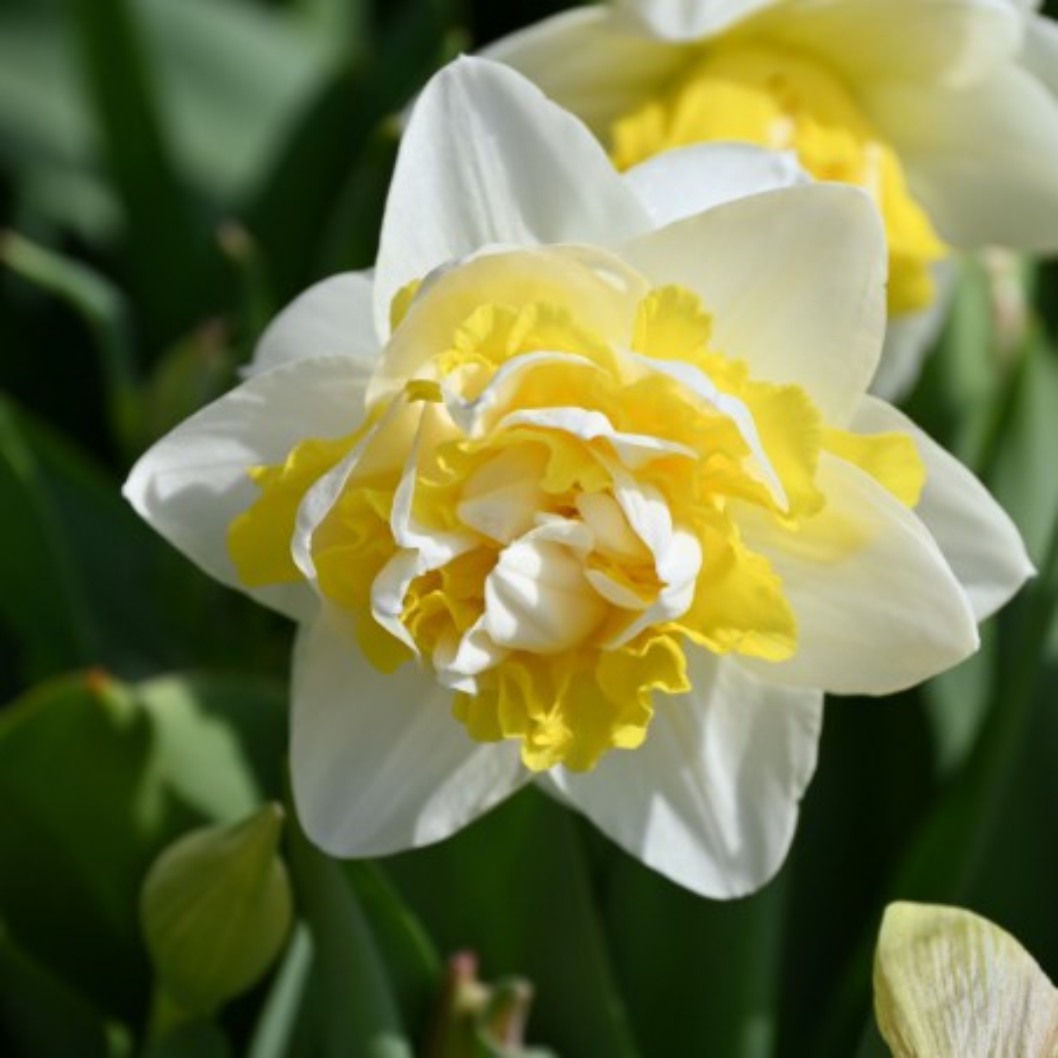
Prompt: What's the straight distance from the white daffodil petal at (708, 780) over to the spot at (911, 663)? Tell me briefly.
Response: Roughly 25 mm in a straight line.

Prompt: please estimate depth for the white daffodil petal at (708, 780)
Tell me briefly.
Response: 350 mm from the camera.

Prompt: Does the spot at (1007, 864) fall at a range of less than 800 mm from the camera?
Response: yes

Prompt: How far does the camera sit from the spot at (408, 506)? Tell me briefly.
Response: Around 327 mm.

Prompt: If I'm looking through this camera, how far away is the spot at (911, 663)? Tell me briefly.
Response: Around 344 mm.

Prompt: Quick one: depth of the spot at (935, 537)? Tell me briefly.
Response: About 349 mm from the camera.

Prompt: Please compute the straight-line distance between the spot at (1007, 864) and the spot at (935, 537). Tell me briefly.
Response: About 81 mm, straight-line.

